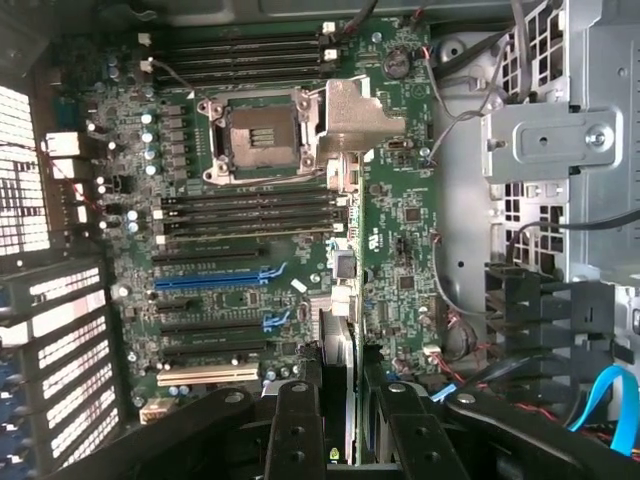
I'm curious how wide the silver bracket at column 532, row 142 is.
Roughly 4.9 cm

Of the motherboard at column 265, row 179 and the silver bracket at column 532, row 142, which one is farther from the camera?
The motherboard

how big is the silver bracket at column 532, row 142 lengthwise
Roughly 8.8 cm

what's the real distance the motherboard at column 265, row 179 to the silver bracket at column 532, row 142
Roughly 19.9 cm

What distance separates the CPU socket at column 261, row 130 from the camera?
Roughly 32.6 cm

